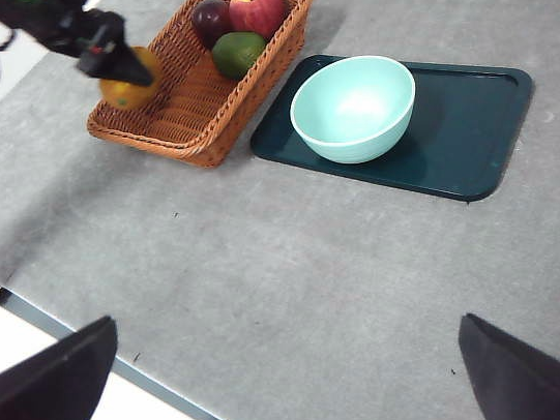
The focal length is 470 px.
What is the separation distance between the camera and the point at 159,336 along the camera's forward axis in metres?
0.434

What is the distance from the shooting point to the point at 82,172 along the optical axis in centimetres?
61.6

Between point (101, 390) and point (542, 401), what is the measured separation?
0.098 meters

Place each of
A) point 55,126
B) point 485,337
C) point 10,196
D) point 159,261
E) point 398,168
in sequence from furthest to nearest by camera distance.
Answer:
point 55,126, point 10,196, point 159,261, point 398,168, point 485,337

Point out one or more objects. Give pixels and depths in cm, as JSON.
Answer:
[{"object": "plate", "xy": [465, 138], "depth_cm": 44.8}, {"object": "basket", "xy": [197, 105], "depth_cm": 60.6}, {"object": "orange", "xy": [125, 92], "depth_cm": 54.6}, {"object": "red apple", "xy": [257, 8], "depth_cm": 56.7}, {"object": "dark purple fruit", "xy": [211, 17], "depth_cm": 60.1}, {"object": "green fruit", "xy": [237, 51], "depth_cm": 55.9}]

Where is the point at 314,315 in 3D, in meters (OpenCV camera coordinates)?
(0.029, 0.090, 0.397)

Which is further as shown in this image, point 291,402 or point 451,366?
point 291,402

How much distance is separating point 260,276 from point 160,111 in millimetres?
302

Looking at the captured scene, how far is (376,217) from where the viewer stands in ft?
1.424

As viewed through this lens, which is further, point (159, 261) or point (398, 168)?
point (159, 261)

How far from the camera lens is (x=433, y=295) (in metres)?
0.374

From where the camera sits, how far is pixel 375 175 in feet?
1.499

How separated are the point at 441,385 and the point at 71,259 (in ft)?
1.338

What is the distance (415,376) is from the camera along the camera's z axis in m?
0.344

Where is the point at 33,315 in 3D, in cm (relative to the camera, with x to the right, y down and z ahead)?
(-26.4, 11.3, 50.5)

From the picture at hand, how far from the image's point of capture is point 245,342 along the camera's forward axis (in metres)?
0.402

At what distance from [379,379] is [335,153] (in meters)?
0.200

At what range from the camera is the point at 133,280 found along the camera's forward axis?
48.3 cm
